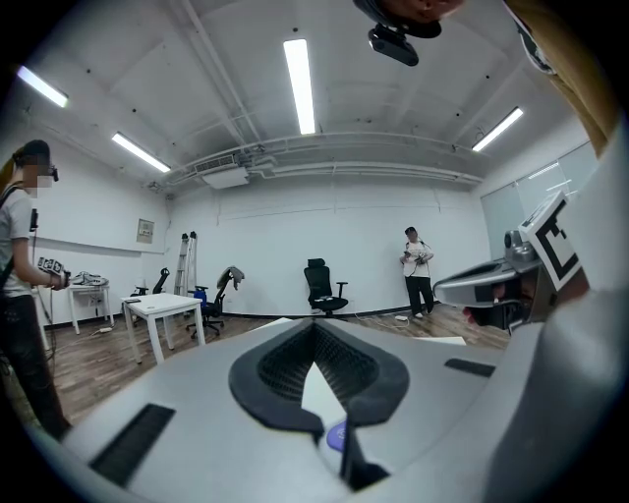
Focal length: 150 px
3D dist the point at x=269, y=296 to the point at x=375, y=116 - 4.2 meters
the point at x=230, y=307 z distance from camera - 2.8 meters
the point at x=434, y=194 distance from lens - 2.9 meters
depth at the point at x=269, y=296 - 2.8 meters
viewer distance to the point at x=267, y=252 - 2.9 meters
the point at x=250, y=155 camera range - 2.5 meters
